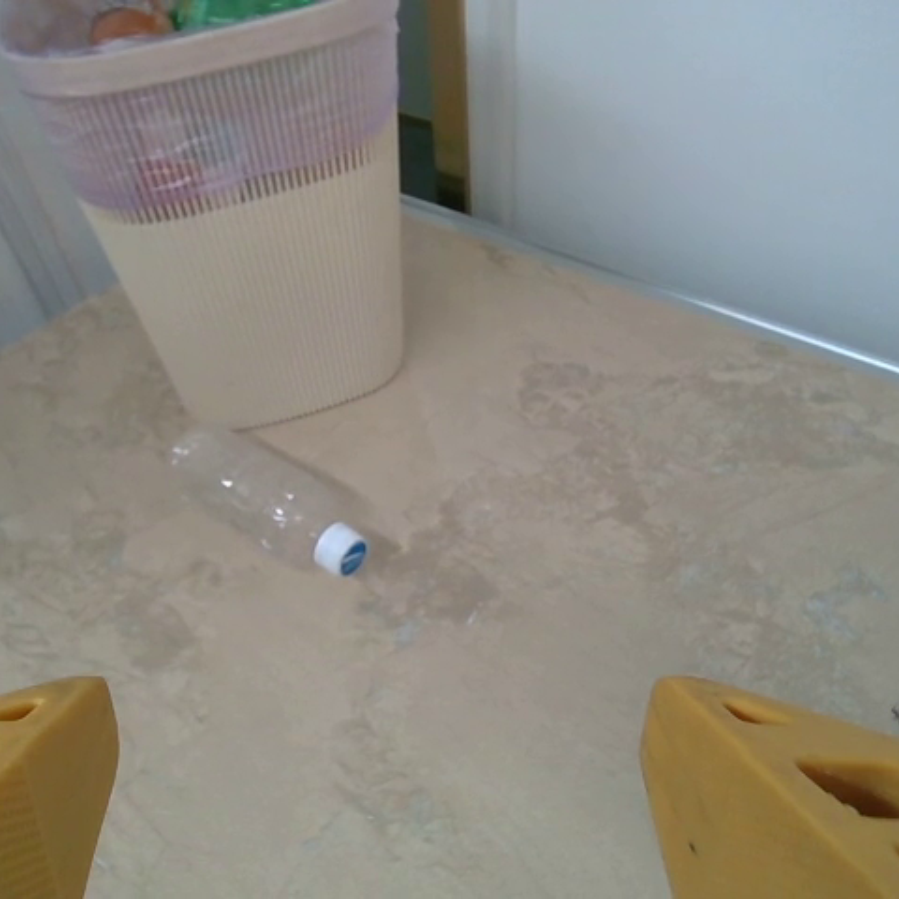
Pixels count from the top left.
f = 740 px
Could you work out the full three-part move from my fingertips to the bin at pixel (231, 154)? (in millimeters)
Answer:
Left 92mm; up 30mm; forward 404mm
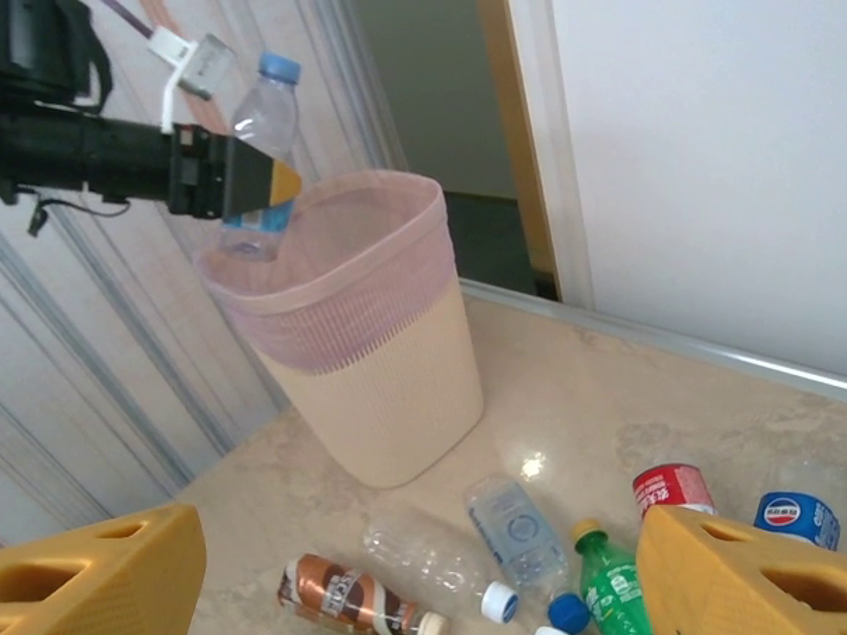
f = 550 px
Could you work out the full three-part move from my fingertips to the green bottle at pixel (611, 590)? (in millimeters)
Answer:
Right 150mm; down 306mm; forward 229mm
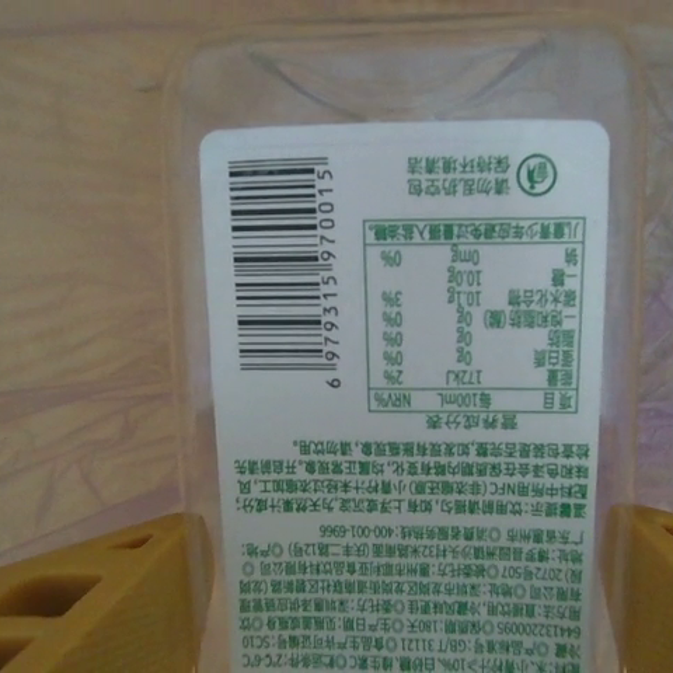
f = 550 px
Could you work out the full three-part move from my fingertips to the green-and-white label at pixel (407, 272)? (in millimeters)
Answer:
Right 1mm; up 46mm; forward 2mm
